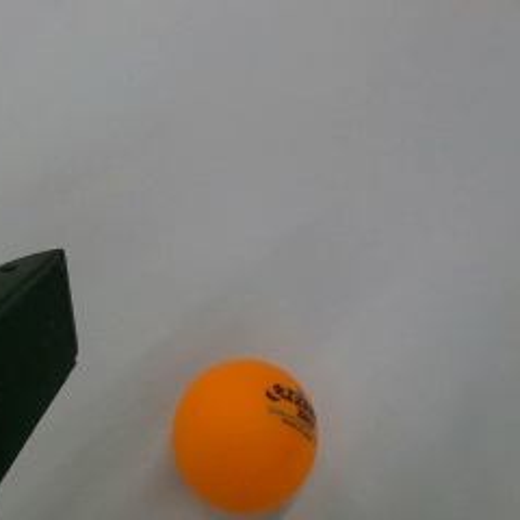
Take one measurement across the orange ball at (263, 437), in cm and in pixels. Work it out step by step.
True size ≈ 3.8 cm
Opposite edges: (172, 437), (317, 437)
Apparent size = 317 − 172 = 145 px
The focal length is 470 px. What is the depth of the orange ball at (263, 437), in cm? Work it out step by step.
Distance = focal length × true size ÷ apparent size = 470 × 3.8 ÷ 145 = 12.3 cm
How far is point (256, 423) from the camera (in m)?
0.117
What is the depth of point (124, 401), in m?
0.152
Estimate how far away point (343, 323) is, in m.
0.176
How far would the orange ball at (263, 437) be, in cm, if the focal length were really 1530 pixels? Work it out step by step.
Distance = focal length × true size ÷ apparent size = 1530 × 3.8 ÷ 145 = 40.1 cm
